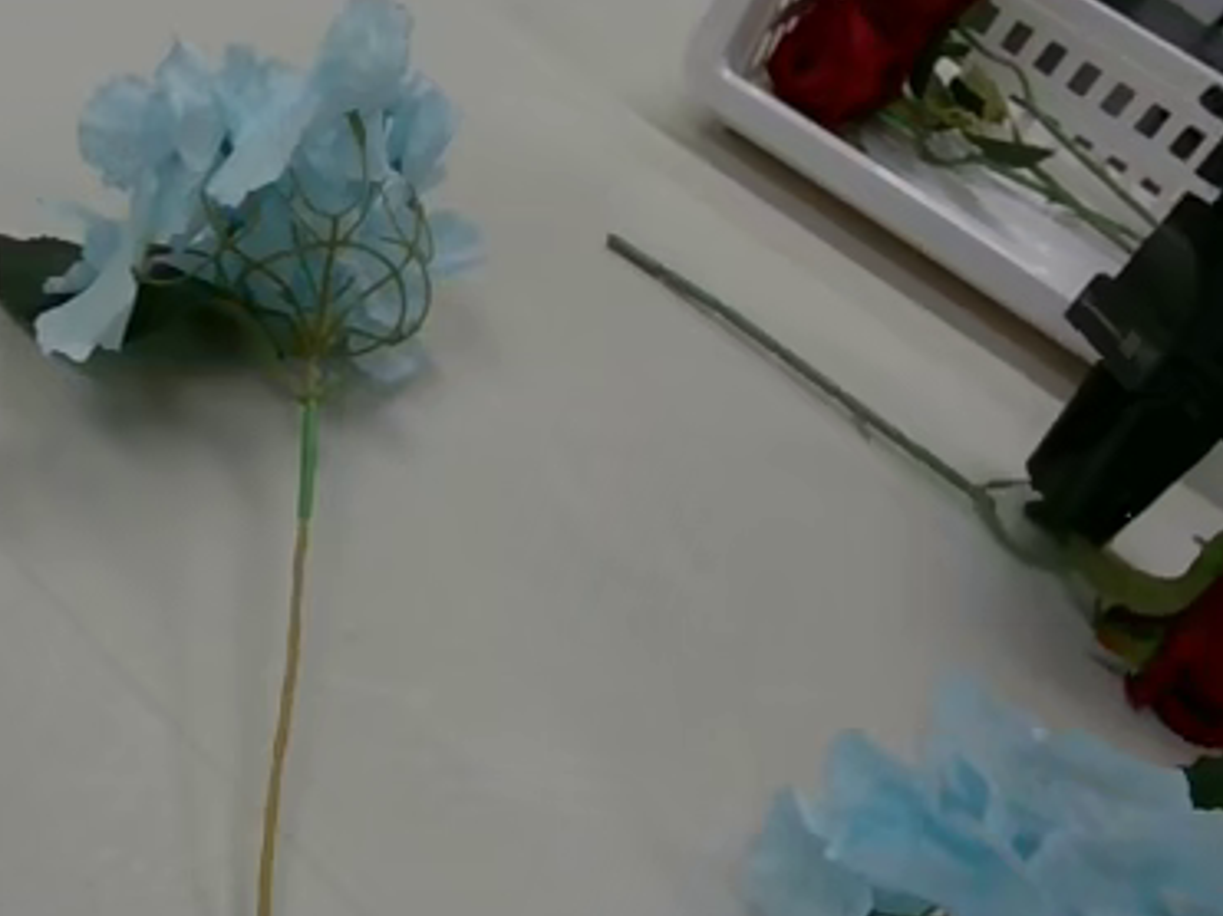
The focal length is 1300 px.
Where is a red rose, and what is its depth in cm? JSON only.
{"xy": [832, 57], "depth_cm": 72.6}
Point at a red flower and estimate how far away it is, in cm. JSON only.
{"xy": [1188, 680], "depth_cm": 47.7}
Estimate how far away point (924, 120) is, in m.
0.775
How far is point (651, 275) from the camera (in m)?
0.588
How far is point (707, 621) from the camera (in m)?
0.434
